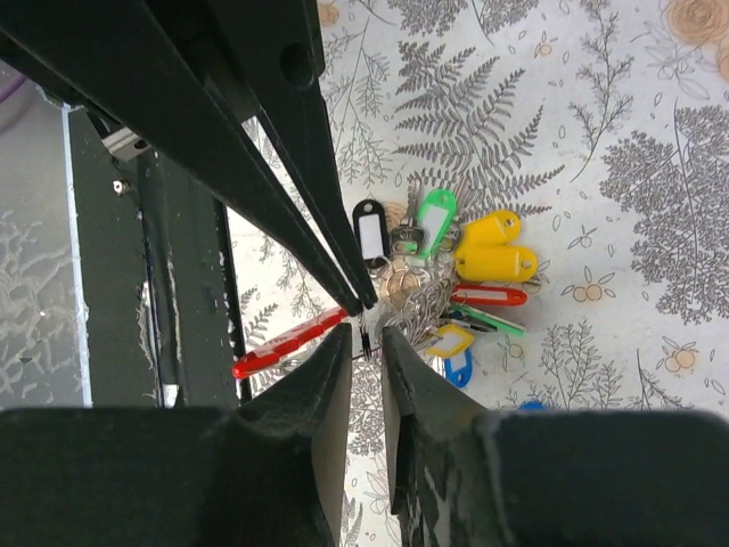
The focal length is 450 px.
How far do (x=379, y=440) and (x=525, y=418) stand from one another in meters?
0.265

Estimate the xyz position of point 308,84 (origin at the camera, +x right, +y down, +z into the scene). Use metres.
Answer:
(-0.014, -0.044, 0.100)

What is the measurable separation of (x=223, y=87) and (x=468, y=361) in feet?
0.727

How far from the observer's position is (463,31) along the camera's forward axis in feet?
1.000

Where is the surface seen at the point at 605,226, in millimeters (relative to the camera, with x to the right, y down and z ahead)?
(144, -32, 270)

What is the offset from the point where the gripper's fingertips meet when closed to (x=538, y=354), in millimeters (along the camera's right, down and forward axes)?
(103, 28, 120)

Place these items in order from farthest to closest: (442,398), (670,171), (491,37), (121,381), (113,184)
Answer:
(113,184) > (121,381) > (491,37) > (670,171) > (442,398)

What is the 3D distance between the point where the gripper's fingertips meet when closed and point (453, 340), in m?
0.120

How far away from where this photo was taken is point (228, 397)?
308 mm

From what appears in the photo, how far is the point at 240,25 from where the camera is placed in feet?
0.280

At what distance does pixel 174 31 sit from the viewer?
0.281ft

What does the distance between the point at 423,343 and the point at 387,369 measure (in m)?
0.140

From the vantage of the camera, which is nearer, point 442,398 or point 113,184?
point 442,398

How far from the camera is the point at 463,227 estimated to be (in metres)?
0.287

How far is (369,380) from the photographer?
0.289 m

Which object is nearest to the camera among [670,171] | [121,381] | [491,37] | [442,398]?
[442,398]

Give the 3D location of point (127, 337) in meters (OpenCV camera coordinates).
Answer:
(-0.178, 0.044, 0.327)

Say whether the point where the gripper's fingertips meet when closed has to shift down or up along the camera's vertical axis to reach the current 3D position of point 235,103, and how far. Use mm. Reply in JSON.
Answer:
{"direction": "up", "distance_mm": 58}

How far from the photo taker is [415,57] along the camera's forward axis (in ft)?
1.016

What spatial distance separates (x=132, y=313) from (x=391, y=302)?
0.638 ft

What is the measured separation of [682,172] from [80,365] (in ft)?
1.419

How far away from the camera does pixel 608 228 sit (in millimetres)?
269

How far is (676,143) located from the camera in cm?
26.7

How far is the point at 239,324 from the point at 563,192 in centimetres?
23.2

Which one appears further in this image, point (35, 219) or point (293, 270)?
point (35, 219)

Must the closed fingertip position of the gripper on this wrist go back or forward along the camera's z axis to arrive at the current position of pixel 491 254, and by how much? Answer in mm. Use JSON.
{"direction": "forward", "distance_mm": 123}

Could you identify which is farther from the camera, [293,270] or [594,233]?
[293,270]
